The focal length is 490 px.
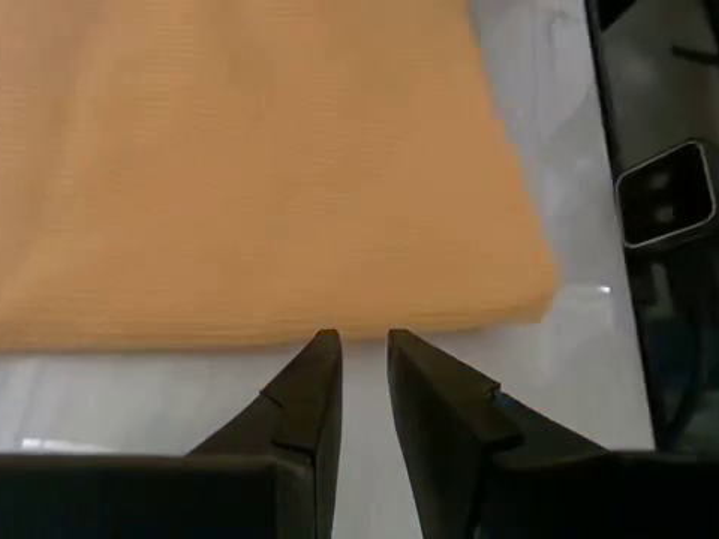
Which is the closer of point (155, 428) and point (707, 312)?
point (155, 428)

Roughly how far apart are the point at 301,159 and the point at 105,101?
0.257 feet

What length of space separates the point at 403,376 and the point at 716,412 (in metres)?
0.213

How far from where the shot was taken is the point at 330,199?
7.79 inches

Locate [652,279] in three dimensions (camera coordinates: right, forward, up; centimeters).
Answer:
(13.9, 24.3, -0.5)

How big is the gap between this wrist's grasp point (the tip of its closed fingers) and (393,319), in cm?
7.8

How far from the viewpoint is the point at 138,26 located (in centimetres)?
19.3

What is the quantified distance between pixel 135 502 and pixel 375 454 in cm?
14.7

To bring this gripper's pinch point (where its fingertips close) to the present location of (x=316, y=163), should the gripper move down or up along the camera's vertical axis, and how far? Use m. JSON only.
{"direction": "up", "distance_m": 0.064}

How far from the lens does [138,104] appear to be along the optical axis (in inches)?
7.14

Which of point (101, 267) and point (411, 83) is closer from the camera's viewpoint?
point (101, 267)

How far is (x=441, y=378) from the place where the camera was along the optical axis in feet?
0.262

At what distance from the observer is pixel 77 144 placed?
6.57 inches

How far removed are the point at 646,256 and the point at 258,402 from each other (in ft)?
0.765

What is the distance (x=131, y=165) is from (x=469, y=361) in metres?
0.151

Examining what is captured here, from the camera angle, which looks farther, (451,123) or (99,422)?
(451,123)

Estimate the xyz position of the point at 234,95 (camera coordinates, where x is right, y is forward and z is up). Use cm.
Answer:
(-5.2, 19.9, 7.3)

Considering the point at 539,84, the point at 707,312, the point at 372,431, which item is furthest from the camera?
the point at 539,84

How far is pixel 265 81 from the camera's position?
0.207m

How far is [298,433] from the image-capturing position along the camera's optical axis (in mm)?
61

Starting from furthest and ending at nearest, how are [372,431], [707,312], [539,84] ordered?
[539,84] → [707,312] → [372,431]

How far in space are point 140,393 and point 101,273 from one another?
42 millimetres

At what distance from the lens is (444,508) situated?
73 millimetres

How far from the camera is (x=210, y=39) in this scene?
204 mm

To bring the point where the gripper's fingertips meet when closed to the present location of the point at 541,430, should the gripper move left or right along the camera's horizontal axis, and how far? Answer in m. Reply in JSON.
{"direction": "right", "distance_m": 0.023}

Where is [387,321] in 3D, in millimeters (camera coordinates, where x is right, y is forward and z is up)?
(10, 186, -20)

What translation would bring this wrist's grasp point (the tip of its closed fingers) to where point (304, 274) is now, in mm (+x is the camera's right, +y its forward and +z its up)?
(-21, 70, 18)
